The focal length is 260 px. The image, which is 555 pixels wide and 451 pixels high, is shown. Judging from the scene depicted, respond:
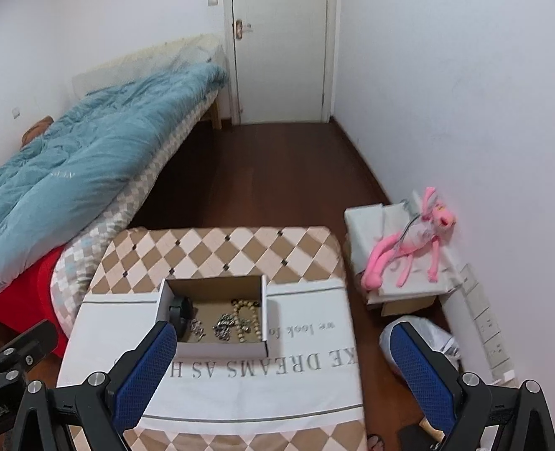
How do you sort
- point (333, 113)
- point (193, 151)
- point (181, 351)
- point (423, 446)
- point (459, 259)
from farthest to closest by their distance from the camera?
point (333, 113)
point (193, 151)
point (459, 259)
point (423, 446)
point (181, 351)

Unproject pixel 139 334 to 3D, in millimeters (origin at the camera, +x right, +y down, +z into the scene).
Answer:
(-261, 197, 403)

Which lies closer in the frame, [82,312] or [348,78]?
[82,312]

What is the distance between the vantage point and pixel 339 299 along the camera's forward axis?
461 millimetres

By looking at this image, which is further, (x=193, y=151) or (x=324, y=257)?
(x=193, y=151)

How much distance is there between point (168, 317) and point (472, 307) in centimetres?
86.1

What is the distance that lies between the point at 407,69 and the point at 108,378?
4.274 ft

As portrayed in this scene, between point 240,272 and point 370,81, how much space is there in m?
1.438

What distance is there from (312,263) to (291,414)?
302mm

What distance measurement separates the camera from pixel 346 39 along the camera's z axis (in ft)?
5.169

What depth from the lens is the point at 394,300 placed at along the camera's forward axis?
74.0 centimetres

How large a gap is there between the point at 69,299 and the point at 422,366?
26.68 inches

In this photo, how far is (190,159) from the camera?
1856 millimetres

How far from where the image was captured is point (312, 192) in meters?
1.506

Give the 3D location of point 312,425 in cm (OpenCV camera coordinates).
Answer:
(5.0, 29.1, 29.2)

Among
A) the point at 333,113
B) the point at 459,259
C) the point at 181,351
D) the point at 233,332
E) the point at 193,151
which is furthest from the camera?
the point at 333,113

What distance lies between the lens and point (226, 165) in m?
1.759

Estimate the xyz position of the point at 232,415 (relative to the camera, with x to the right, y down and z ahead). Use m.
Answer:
(-0.069, 0.281, 0.305)

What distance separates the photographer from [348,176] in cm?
164.5

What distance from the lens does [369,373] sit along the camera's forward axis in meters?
0.728

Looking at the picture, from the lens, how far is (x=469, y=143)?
62.3cm

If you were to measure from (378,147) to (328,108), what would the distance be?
112.2 centimetres
